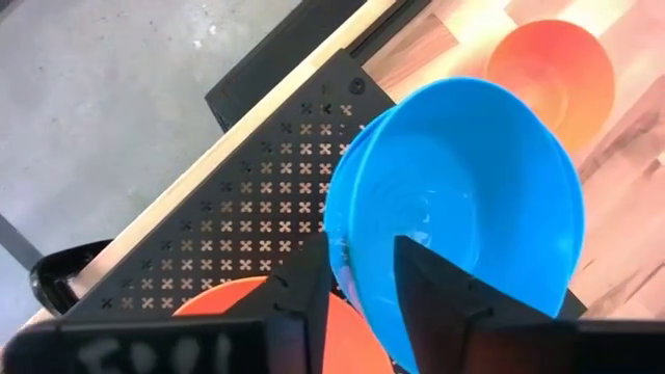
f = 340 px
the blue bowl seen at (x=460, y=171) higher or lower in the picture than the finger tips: higher
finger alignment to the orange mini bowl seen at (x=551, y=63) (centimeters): 19.6 to the right, 6.0 up
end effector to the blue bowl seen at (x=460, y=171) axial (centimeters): 7.6
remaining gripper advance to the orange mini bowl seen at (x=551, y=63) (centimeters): 24.6
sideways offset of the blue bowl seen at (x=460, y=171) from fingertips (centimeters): 5.7 to the right
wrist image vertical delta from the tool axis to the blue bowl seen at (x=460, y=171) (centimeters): 0.3 up
